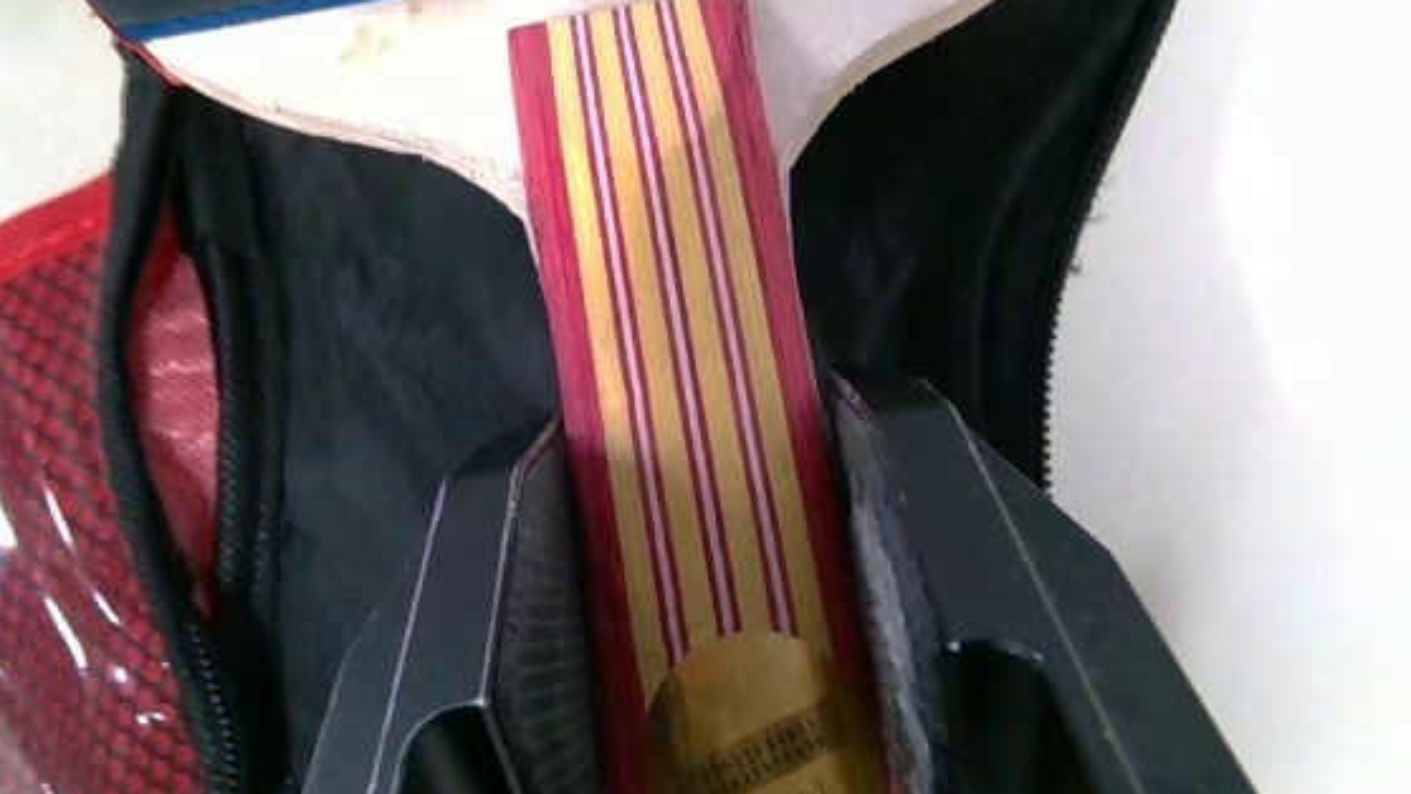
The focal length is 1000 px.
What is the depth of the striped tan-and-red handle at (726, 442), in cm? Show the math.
True span ~ 2.2 cm
Endpoints: (574, 465), (822, 429)
Apparent span = sqrt((822 - 574)**2 + (465 - 429)**2) = 251 px
Depth = focal length * true span / apparent span = 1000 * 2.2 / 251 = 8.8 cm
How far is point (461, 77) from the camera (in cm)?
10.8
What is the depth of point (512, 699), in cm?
6.5
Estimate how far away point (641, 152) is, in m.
0.096
